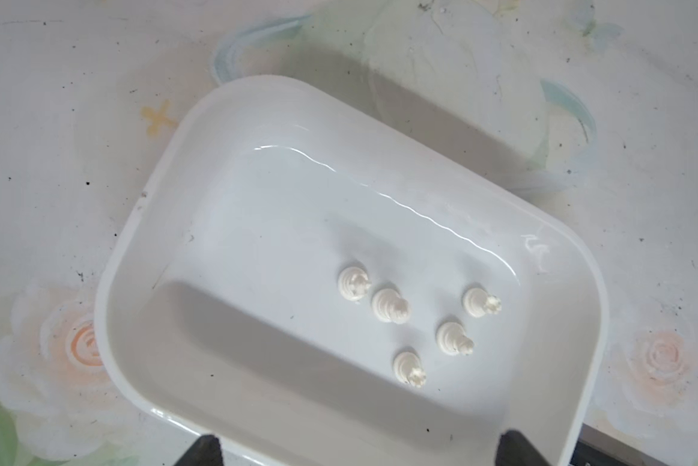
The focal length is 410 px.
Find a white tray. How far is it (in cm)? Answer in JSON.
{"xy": [286, 192], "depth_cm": 26.2}
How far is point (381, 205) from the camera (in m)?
0.27
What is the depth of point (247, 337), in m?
0.25
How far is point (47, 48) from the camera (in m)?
0.25
